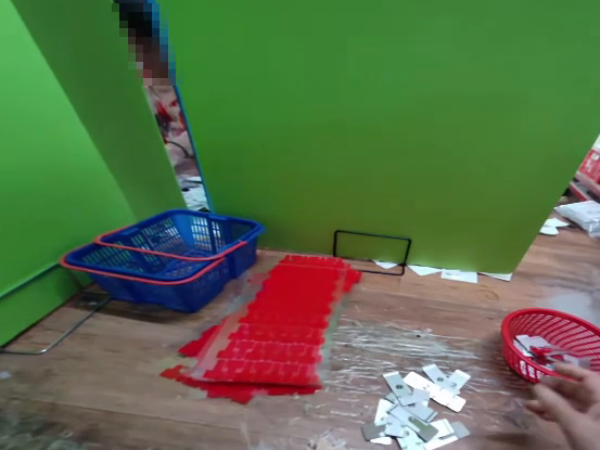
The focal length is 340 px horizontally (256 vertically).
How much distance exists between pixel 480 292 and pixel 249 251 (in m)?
0.440

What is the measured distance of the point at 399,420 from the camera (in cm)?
32.5

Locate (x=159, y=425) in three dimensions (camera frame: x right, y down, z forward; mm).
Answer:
(-154, 285, 364)

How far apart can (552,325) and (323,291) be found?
0.386 m

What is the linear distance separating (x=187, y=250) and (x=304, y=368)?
41.2 centimetres

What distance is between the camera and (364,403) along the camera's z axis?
1.171 feet

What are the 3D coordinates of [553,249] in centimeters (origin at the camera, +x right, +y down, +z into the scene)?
(64.5, 6.5, 77.3)

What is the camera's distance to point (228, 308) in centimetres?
55.8

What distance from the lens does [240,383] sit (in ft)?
1.325

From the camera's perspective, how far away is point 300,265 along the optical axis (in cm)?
66.5

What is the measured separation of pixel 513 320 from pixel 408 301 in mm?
186

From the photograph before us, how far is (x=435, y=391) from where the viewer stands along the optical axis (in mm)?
362

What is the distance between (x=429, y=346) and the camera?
1.460 ft

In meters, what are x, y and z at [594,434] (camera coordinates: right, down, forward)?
(0.218, 0.206, 0.177)

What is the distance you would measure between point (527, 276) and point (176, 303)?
2.184 ft

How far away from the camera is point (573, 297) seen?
56.3cm

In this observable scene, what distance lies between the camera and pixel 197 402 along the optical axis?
1.275 ft

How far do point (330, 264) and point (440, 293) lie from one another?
22.4 centimetres
